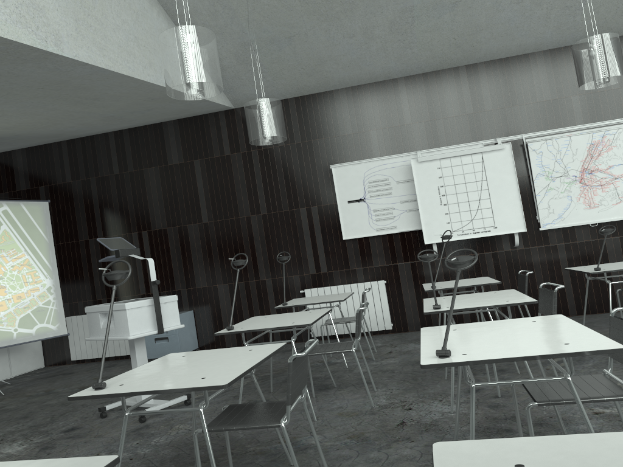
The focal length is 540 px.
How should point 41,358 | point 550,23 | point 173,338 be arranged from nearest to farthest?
point 550,23 → point 173,338 → point 41,358

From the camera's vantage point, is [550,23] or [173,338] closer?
[550,23]

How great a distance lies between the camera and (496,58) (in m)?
6.76

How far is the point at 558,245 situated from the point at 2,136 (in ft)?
22.8

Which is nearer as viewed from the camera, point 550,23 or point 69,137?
point 550,23

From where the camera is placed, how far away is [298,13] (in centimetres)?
581

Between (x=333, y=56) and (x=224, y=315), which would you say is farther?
(x=224, y=315)

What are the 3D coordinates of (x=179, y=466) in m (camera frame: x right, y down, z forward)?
(-0.77, 1.35, 3.13)

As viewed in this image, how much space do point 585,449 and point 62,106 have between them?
5.61 metres

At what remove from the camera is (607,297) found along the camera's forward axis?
21.0 feet

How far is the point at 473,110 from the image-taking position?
678 centimetres

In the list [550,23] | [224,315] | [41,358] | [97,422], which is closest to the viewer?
[97,422]

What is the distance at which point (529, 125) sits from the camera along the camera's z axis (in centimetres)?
663

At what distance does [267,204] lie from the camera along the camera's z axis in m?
7.25

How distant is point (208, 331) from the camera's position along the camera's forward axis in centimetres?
739

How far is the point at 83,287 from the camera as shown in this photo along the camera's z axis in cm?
777

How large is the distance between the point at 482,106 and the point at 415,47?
3.74 ft

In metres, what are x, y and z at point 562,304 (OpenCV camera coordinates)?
(3.02, 0.86, 6.49)

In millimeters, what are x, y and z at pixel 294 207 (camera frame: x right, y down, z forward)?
(-222, -352, 7172)

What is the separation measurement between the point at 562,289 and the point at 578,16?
10.3 feet

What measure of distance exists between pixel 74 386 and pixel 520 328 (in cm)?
527

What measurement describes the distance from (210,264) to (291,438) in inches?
169

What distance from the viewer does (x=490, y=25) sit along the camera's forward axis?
6186mm
